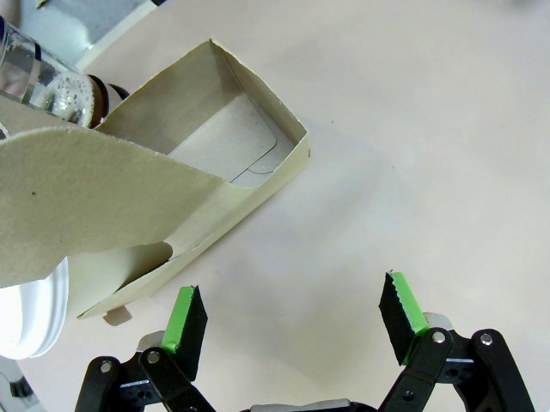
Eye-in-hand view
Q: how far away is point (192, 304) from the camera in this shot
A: About 120 mm.
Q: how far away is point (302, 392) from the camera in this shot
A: About 231 mm.
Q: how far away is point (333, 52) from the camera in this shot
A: About 241 mm.
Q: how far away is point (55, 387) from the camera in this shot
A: About 269 mm.
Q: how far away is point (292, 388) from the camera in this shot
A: About 232 mm.
